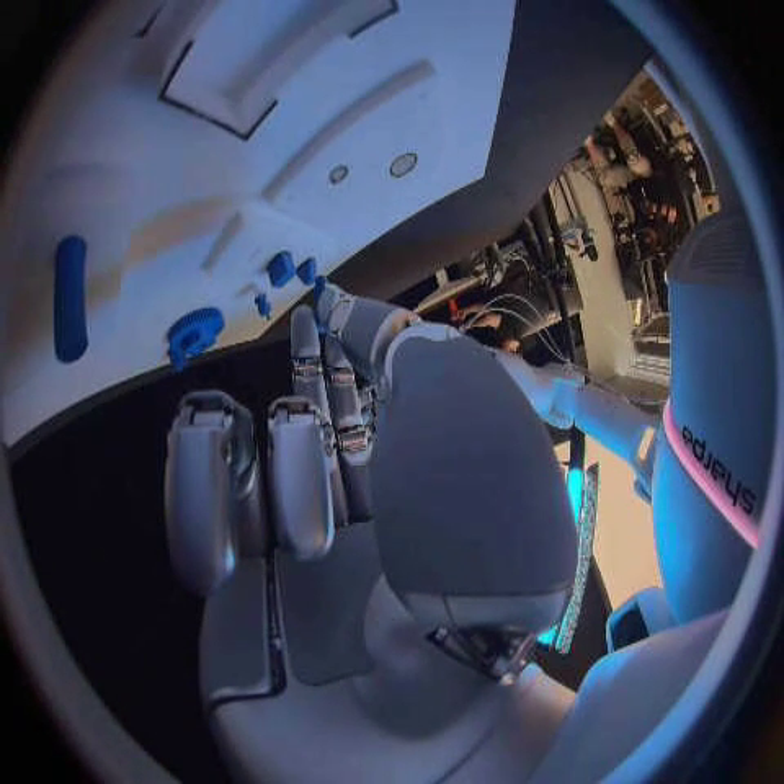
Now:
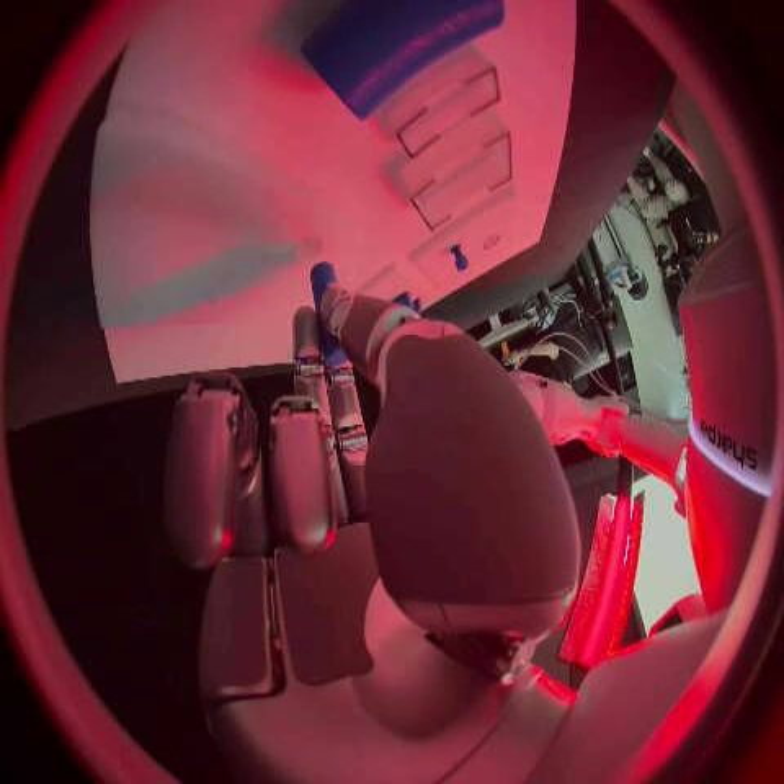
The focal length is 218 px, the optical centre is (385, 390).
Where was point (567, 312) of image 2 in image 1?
[516, 270]
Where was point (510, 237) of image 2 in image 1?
[438, 164]
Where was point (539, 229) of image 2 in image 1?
[484, 159]
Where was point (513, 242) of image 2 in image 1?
[445, 174]
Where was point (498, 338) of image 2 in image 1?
[446, 296]
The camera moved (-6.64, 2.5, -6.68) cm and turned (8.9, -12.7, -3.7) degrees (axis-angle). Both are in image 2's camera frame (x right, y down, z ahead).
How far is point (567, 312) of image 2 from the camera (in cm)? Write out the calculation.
In image 1: (516, 270)
Lens distortion: too large to triangulate
Depth ≈ 116.4 cm
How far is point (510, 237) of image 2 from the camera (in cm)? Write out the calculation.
In image 1: (438, 164)
Lens distortion: too large to triangulate
Depth ≈ 21.9 cm
